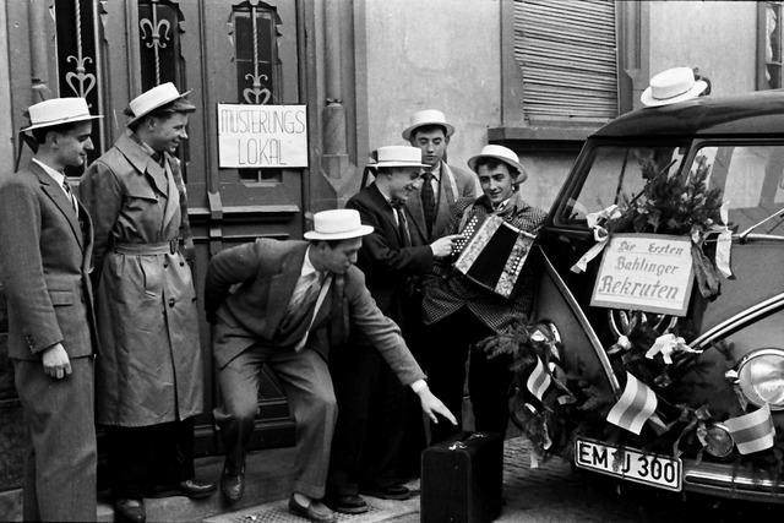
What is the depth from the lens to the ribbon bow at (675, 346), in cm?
519.9
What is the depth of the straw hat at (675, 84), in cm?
621.1
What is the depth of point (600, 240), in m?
5.805
